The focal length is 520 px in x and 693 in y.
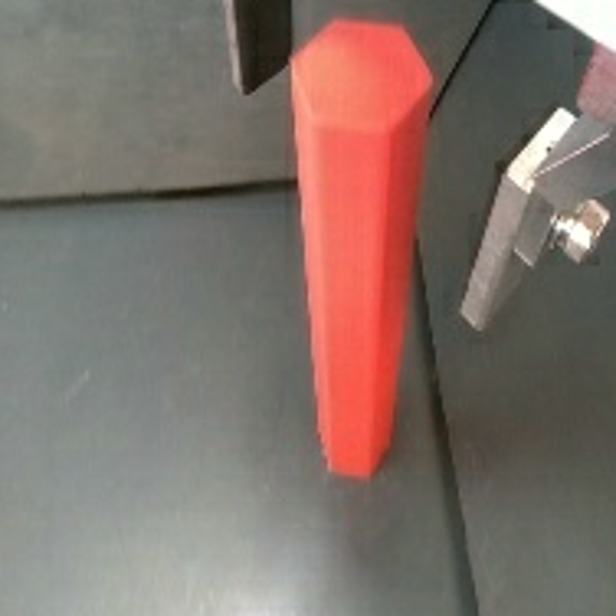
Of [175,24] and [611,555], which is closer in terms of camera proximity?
[611,555]

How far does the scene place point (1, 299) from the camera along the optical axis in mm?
283

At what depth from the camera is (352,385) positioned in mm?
179

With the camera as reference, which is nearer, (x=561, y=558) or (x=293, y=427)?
(x=561, y=558)

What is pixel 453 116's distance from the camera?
276mm

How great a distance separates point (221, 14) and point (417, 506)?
21.9 cm

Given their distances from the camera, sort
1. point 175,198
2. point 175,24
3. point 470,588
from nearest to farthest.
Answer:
point 470,588 → point 175,24 → point 175,198

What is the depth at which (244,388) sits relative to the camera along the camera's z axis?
0.252 metres

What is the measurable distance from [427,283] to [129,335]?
15.4 cm

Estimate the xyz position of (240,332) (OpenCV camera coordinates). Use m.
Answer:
(-0.034, 0.009, 0.265)

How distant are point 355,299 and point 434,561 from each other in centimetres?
10.9

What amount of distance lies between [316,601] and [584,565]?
0.099 meters

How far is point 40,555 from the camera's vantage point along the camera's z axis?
0.223m

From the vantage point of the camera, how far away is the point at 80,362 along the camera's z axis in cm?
26.3

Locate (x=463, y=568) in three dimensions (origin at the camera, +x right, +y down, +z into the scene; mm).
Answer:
(63, 79, 209)

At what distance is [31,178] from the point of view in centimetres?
30.4

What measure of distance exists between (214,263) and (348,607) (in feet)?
0.491

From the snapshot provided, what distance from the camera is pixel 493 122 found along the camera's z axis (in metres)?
0.252

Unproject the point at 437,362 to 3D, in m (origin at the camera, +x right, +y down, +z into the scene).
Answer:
(0.060, 0.019, 0.238)

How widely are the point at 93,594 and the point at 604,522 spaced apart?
0.193 metres

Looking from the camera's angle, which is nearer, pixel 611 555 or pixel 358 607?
pixel 611 555

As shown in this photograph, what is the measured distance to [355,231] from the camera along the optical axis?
0.128m

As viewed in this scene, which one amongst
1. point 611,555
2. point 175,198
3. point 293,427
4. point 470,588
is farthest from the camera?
point 175,198
